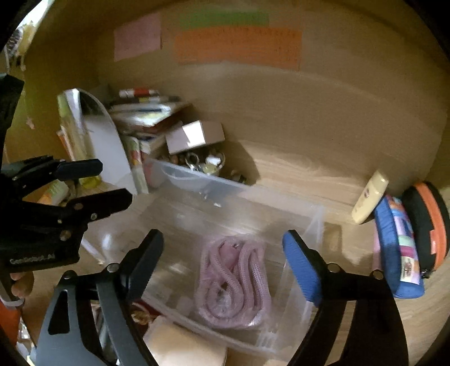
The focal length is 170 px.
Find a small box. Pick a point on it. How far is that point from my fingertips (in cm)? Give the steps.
Where the fingertips would meet: pixel (223, 235), depth: about 12.9 cm
Small box: pixel (197, 134), depth: about 23.9 cm
Forward = object depth - fingertip depth = 23.9 - 12.9 = 11.0 cm
Right of the fingertips: about -3.6 cm
Down from the fingertips: about -11.2 cm
Distance = sqrt(forward^2 + right^2 + down^2) = sqrt(11.0^2 + (-3.6)^2 + (-11.2)^2) = 16.1 cm
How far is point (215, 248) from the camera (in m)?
0.191
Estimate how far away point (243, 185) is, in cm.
20.3
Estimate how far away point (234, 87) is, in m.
0.242
